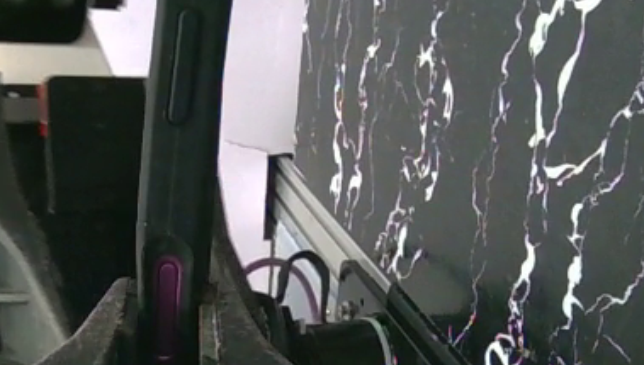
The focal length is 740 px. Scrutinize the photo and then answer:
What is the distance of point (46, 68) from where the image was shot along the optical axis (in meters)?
0.270

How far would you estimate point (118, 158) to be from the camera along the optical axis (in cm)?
26.0

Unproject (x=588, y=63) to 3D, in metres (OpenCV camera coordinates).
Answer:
(0.111, -0.050, 0.333)

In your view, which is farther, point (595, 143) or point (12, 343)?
point (595, 143)

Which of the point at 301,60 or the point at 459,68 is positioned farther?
the point at 301,60

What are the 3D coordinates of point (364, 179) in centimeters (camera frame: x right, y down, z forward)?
(2.9, -0.2, 56.6)

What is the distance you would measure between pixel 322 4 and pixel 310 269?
23.2cm

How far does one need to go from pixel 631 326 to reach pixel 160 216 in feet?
0.815

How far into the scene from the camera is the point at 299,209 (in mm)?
725

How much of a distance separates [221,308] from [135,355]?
0.017m

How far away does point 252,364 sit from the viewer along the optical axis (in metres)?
0.097

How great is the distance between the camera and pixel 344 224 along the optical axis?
609 mm

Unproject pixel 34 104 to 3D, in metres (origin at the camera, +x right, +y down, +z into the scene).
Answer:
(-0.100, -0.027, 0.246)

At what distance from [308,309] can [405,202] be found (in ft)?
0.634

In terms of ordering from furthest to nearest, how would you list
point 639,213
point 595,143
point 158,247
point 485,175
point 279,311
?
point 279,311 → point 485,175 → point 595,143 → point 639,213 → point 158,247

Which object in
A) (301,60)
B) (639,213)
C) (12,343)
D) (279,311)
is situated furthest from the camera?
(301,60)

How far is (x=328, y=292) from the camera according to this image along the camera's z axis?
1.875 feet

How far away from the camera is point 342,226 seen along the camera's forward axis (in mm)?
615

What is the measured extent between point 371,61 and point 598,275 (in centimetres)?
26.4

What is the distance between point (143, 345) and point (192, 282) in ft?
0.045

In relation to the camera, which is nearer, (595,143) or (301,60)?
(595,143)

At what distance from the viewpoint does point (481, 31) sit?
1.348 ft

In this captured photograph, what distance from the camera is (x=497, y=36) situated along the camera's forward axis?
0.397 meters
